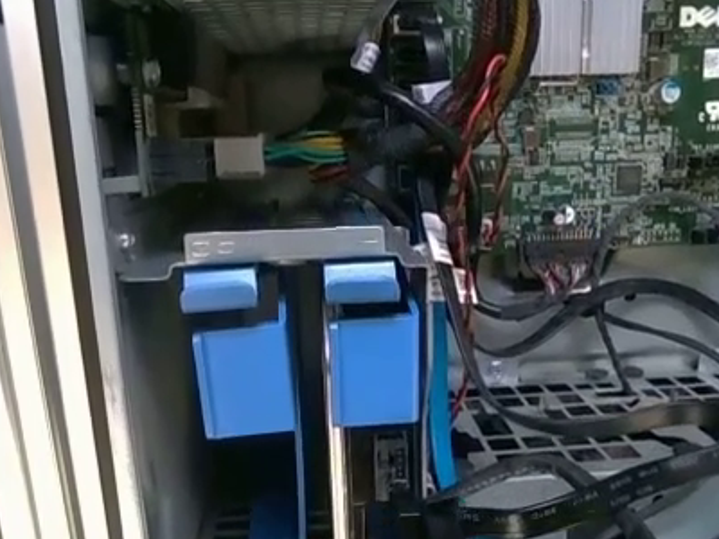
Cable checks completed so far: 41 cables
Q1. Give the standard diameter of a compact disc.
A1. 12 centimetres

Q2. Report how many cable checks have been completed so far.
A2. 41 cables

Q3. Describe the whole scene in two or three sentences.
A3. This is the inside of a computer case, with two blue plastic pieces beneath a metal bracket on the left. A green circuit board is at the upper right, and bundles of black, red and yellow cables run down the middle. More black cables cross over a perforated metal panel at the lower right.

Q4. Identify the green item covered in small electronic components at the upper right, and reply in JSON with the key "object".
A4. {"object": "circuit board"}

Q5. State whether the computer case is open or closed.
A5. Open

Q6. Which is nearer to the camera, would you say: the motherboard at pixel column 622, row 142 or the spot at pixel column 372, row 358?
A6. spot at pixel column 372, row 358

